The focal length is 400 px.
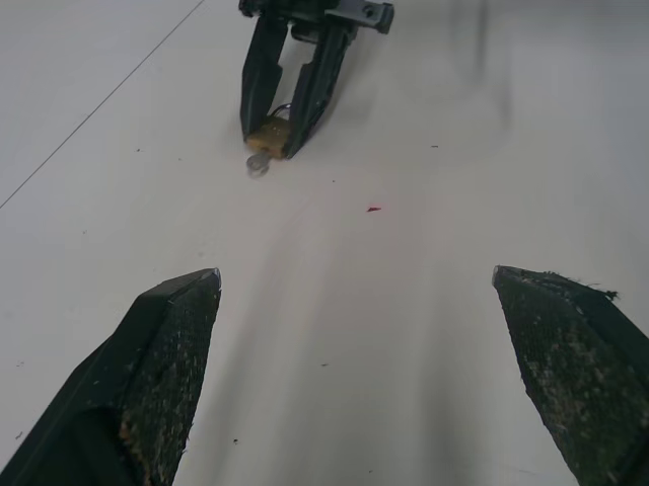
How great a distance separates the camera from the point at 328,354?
0.164m

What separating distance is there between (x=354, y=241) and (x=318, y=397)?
7.4cm

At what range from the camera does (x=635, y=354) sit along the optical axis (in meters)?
0.061

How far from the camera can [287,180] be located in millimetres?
222

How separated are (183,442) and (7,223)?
0.758 ft

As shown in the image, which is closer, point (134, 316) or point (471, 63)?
point (134, 316)

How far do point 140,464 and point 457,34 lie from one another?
1.000 feet

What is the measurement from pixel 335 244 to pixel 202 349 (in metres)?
0.113

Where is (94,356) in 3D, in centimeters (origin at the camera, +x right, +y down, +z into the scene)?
(-3.8, 1.9, 6.5)

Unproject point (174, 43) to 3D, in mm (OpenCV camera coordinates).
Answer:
(-125, -170, 332)

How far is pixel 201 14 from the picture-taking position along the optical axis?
1.159ft

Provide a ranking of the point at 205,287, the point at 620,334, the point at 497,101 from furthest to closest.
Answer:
the point at 497,101, the point at 205,287, the point at 620,334

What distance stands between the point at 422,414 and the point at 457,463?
19mm

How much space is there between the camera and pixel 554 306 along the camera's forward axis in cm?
7.6

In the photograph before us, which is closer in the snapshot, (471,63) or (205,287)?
(205,287)

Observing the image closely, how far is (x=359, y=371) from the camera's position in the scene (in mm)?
158

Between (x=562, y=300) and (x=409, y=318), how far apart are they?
9.6 centimetres

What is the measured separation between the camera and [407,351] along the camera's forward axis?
160 mm

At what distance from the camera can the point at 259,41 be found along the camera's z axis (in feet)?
0.723

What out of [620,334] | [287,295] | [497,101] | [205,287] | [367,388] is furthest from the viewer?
[497,101]

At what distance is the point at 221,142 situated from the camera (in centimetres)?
24.8

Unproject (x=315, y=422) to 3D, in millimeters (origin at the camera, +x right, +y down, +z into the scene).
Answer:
(-3, 67, 150)

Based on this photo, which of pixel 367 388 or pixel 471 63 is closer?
pixel 367 388
